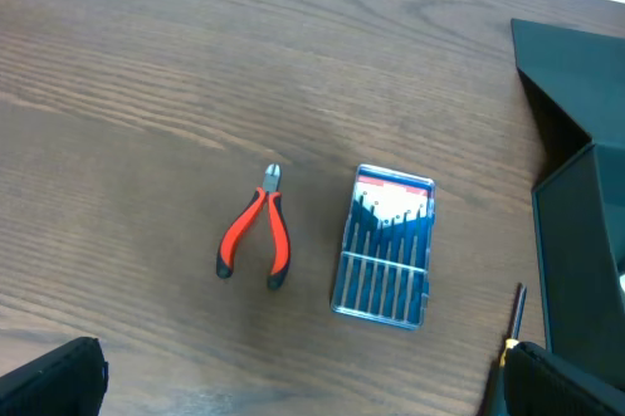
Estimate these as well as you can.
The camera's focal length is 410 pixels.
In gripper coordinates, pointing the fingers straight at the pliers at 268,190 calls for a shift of 3.2cm to the left and 6.0cm down.
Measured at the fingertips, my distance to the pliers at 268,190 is 26.2cm.
